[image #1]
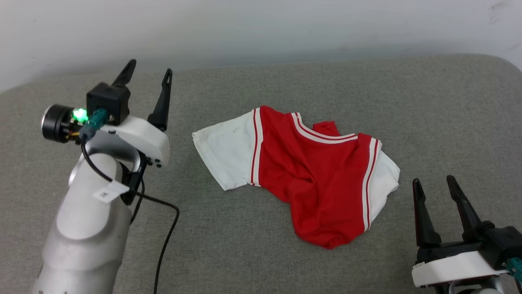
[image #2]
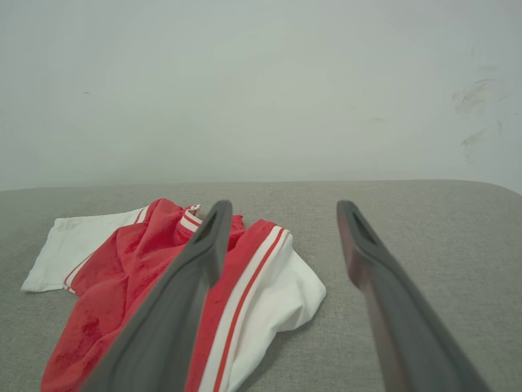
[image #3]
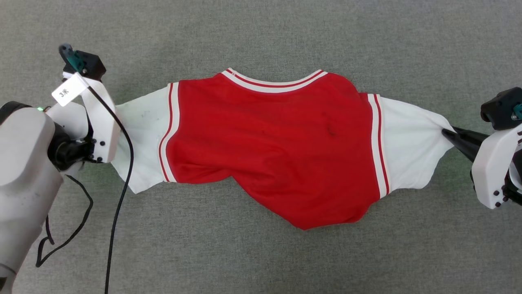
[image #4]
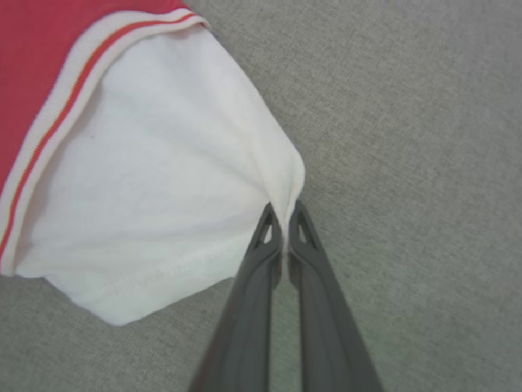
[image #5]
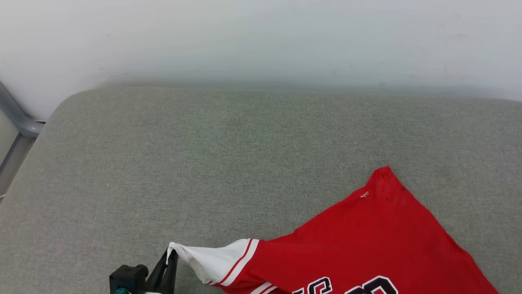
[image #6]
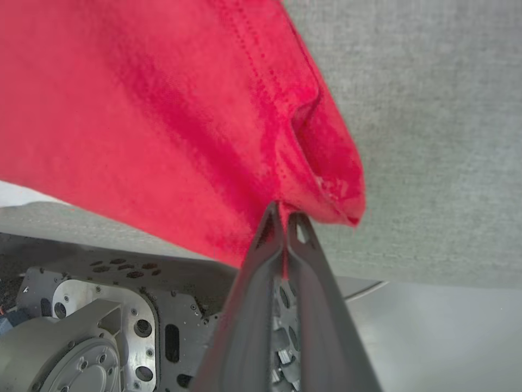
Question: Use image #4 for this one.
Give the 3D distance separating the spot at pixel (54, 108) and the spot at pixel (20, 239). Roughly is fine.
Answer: That's roughly 0.06m.

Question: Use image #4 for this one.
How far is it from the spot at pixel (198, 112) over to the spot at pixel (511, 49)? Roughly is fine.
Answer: They're about 0.20m apart.

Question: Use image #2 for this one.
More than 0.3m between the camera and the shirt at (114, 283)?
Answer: no

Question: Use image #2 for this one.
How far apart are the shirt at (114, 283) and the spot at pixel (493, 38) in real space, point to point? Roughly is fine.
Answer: I'd say 0.70m.

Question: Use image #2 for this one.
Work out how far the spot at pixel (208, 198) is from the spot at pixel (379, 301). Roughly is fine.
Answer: That's roughly 0.38m.

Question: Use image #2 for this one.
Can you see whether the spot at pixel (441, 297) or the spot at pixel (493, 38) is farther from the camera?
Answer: The spot at pixel (493, 38) is more distant.

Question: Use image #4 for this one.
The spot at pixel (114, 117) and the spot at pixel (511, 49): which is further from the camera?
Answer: Looks like the spot at pixel (511, 49).

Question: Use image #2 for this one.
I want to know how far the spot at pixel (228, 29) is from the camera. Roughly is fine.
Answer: Its depth is about 0.51m.

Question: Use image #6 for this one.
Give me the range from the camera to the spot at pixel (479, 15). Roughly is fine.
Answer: 0.08m or so.

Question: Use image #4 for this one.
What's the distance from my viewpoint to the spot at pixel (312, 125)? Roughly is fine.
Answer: Around 0.14m.

